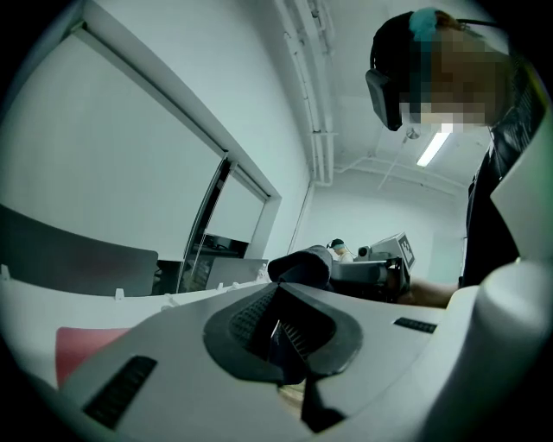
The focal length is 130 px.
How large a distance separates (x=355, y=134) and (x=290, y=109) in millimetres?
1133

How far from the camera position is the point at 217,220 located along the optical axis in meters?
0.982

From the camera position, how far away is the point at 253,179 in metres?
1.220

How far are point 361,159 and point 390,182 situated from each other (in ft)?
2.563

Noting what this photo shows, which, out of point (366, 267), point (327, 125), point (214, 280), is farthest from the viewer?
point (327, 125)

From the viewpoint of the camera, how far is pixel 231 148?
0.829 m

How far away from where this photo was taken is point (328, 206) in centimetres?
225.3

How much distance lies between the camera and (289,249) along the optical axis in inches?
79.91

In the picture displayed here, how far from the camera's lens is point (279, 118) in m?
1.091

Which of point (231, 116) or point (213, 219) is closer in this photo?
point (231, 116)

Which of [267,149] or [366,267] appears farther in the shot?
[267,149]

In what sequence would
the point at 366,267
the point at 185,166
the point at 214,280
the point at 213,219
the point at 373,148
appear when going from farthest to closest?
the point at 373,148
the point at 213,219
the point at 214,280
the point at 185,166
the point at 366,267

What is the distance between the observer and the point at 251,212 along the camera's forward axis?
1327mm

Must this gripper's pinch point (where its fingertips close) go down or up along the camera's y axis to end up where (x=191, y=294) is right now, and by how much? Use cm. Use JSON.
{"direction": "down", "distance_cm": 38.0}

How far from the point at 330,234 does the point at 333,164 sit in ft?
4.516

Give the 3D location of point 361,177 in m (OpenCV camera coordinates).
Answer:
(1.650, -0.829, 2.196)

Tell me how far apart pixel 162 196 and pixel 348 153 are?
2.647 meters

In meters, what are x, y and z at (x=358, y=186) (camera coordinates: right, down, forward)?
(1.538, -0.627, 2.178)

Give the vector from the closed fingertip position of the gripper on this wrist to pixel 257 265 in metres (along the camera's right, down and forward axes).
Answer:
(-0.184, 0.365, 1.048)

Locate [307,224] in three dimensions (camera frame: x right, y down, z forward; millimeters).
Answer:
(550, 84, 2275)

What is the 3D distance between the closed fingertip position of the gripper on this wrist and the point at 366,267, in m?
0.123

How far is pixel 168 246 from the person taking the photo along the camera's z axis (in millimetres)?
632

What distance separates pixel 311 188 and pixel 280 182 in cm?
116.9

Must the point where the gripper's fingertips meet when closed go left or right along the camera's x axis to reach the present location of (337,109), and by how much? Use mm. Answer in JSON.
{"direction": "right", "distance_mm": 814}

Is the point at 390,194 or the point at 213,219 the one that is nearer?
the point at 213,219

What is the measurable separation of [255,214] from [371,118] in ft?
6.661

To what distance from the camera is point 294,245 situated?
208.3cm
